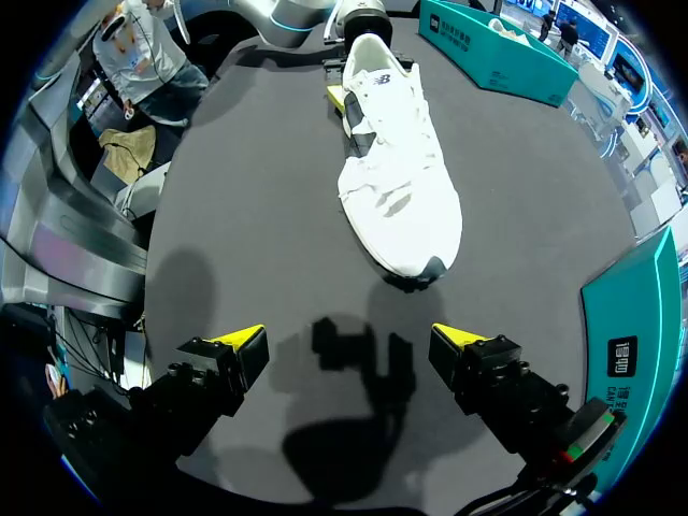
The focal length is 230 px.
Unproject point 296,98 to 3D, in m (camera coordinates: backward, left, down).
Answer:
(-0.327, 0.092, -0.258)

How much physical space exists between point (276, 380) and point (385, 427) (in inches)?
4.59

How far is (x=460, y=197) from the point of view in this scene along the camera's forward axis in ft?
0.792

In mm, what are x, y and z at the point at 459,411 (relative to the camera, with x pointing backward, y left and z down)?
(-164, -111, 164)

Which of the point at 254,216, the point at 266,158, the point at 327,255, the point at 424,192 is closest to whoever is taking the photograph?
the point at 424,192

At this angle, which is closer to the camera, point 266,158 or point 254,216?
point 254,216

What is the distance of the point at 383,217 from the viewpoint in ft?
0.564

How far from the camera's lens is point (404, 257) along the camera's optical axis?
0.165 metres

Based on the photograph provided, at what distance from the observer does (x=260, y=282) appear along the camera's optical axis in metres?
0.224

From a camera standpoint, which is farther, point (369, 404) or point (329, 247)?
point (329, 247)

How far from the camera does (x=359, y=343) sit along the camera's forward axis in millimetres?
198

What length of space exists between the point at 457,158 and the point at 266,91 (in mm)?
368

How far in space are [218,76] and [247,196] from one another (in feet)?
1.635

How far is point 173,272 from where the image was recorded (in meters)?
0.235

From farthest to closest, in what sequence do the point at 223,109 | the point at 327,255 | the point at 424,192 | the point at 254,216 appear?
the point at 223,109 > the point at 254,216 > the point at 327,255 > the point at 424,192

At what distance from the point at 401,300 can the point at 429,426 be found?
0.137 metres

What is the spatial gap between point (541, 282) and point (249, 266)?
0.340 metres

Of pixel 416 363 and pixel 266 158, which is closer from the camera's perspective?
pixel 416 363

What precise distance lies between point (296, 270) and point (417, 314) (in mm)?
127

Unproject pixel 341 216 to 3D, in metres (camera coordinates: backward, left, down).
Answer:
(-0.242, 0.008, -0.033)

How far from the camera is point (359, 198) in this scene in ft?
0.610

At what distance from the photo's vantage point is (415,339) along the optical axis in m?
0.195

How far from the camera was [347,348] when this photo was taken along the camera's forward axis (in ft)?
0.647
